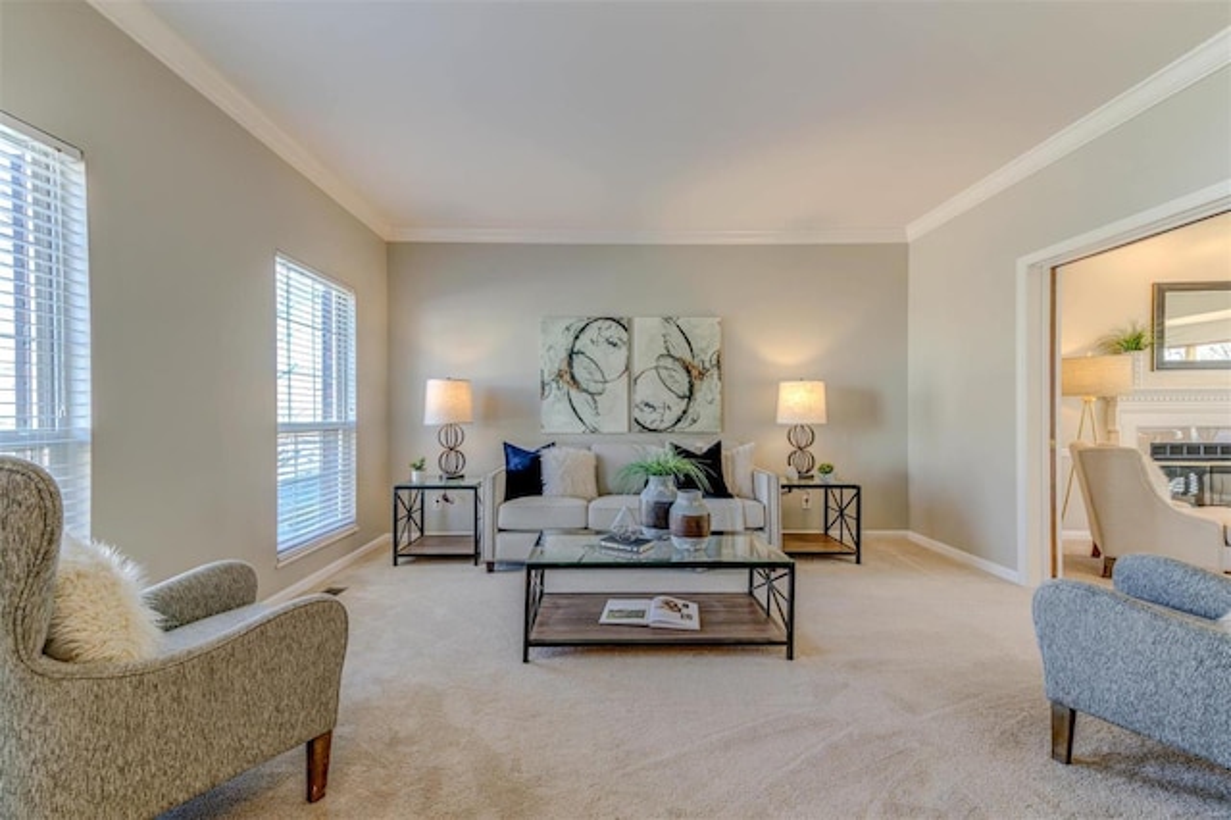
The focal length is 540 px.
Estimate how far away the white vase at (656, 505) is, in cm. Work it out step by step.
Endpoints: (670, 475), (656, 536)
True size ≈ 32.5 cm
Apparent size = √((670 - 656)² + (536 - 475)²) = 63 px
Distance = focal length × true size / apparent size = 540 × 32.5 / 63 = 278.6 cm
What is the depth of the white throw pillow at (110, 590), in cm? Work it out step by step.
Endpoints: (102, 543), (102, 664)
True size ≈ 26.4 cm
Apparent size = 664 - 543 = 121 px
Distance = focal length × true size / apparent size = 540 × 26.4 / 121 = 117.8 cm
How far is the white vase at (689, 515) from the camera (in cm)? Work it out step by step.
Endpoints: (689, 489), (689, 548)
True size ≈ 28.7 cm
Apparent size = 548 - 489 = 59 px
Distance = focal length × true size / apparent size = 540 × 28.7 / 59 = 262.7 cm
